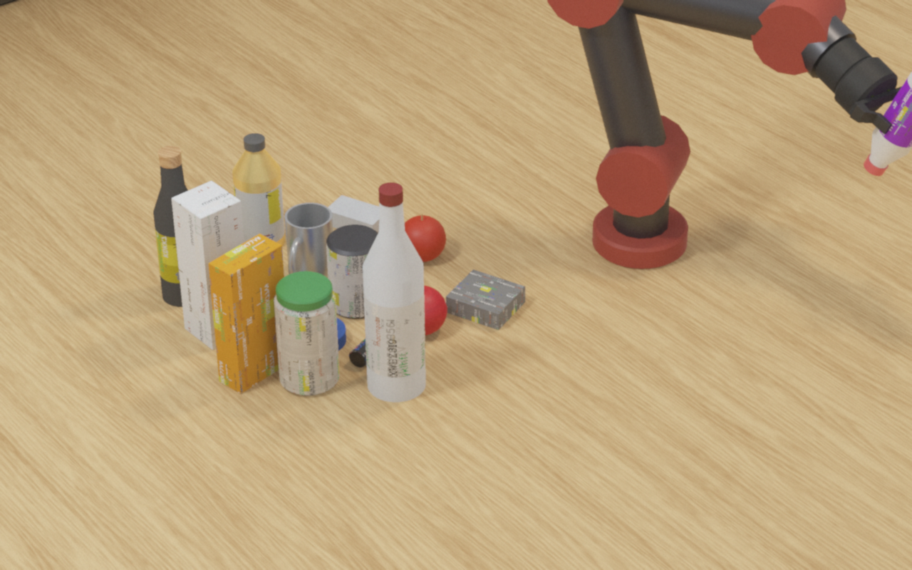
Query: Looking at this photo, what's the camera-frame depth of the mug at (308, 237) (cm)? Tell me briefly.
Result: Looks like 286 cm.
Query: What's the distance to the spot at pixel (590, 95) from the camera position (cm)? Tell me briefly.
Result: 334 cm or so.
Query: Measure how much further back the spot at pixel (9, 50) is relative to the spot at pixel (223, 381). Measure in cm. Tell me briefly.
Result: It's 74 cm farther away.
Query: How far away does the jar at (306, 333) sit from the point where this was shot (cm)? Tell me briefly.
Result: Looks like 265 cm.
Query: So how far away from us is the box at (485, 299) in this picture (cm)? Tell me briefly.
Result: The box at (485, 299) sits about 284 cm away.
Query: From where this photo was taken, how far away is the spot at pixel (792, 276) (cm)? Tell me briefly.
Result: About 292 cm from the camera.
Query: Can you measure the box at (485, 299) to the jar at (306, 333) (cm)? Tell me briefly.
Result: 30 cm
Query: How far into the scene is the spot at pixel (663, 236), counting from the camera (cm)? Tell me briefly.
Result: Around 294 cm.
